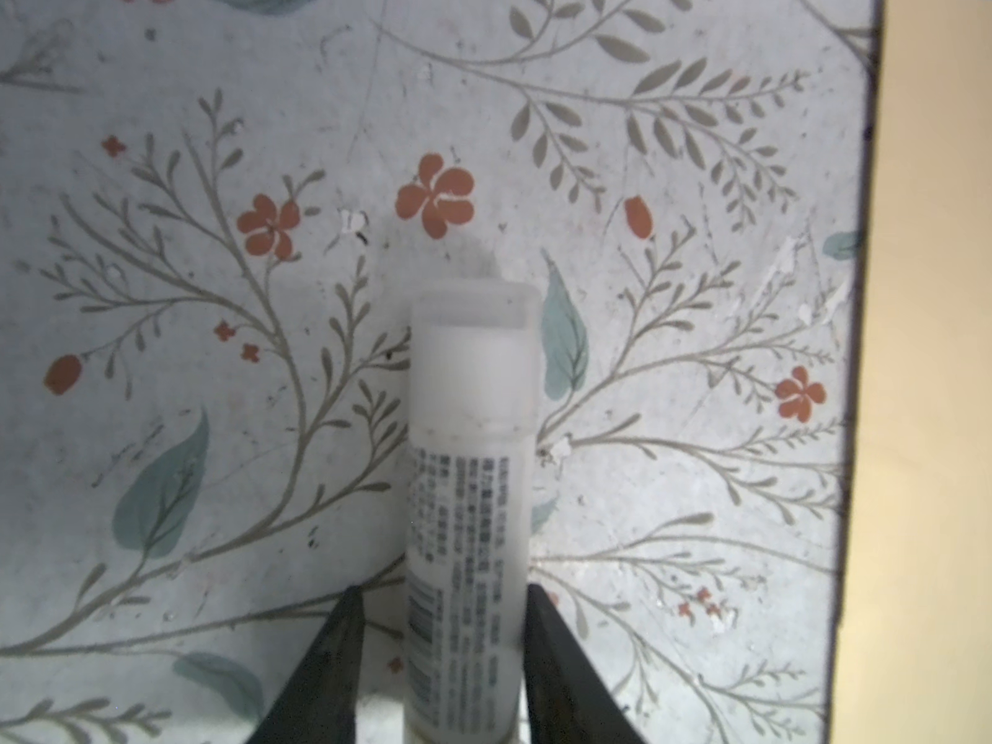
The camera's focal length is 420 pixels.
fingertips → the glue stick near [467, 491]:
37 mm
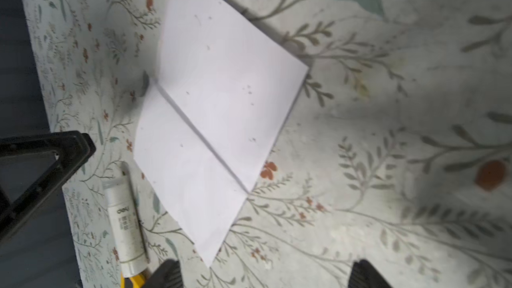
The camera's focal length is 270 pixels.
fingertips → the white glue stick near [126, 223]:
244 mm
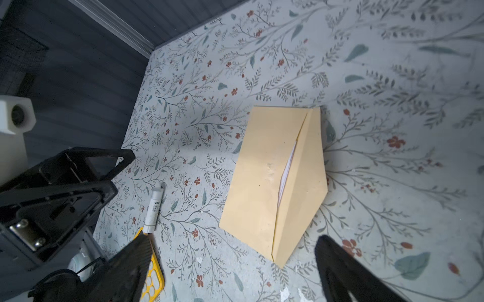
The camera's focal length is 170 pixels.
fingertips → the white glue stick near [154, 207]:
371 mm
